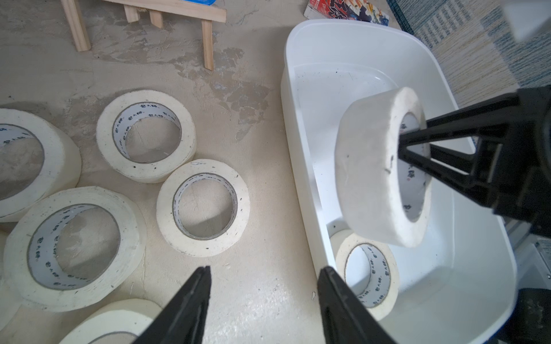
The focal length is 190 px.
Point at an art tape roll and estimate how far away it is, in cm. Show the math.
Position in the image: (136, 105)
Edge pixels: (116, 98), (174, 170)
Size in the image = √((174 - 116)² + (170 - 98)²) = 92 px
True size ≈ 11.3 cm
Depth = focal length × true size / size in the image = 190 × 11.3 / 92 = 23.3 cm
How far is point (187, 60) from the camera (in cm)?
32.3
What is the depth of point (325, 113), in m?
0.369
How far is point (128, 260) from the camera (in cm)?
21.2
